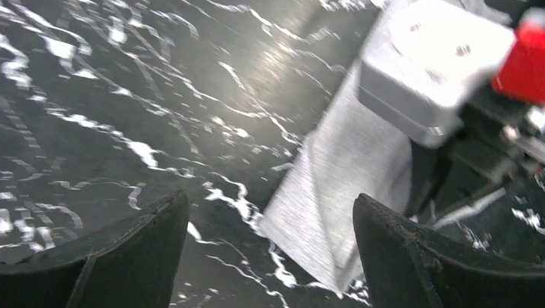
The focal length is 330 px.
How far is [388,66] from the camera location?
0.380ft

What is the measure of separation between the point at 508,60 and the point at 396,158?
0.185 metres

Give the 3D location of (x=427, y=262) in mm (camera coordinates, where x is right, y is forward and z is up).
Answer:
(37, 76, -26)

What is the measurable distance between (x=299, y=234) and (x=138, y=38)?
0.682 ft

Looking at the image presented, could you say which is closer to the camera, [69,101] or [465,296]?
[465,296]

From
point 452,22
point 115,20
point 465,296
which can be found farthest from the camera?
point 115,20

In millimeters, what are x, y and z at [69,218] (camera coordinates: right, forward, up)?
(-174, 279, -55)

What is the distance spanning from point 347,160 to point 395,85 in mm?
153

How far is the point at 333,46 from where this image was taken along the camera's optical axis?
275mm

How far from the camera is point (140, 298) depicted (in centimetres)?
9.5

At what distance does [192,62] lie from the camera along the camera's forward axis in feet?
0.900

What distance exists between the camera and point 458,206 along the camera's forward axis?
0.198 m

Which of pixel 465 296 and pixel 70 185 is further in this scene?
pixel 70 185

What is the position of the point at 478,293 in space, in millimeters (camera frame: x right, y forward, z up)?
(37, 57, -25)

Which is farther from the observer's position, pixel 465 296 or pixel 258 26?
pixel 258 26

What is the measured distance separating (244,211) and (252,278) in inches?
2.36

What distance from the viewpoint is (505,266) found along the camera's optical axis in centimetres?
6.7

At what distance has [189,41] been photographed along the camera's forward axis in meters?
0.273

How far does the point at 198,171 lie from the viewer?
0.914 feet

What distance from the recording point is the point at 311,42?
0.901 ft

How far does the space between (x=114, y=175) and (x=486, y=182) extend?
0.878 feet

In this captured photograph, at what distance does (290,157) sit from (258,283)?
0.372ft

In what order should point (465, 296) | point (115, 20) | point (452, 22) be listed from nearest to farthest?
point (465, 296)
point (452, 22)
point (115, 20)
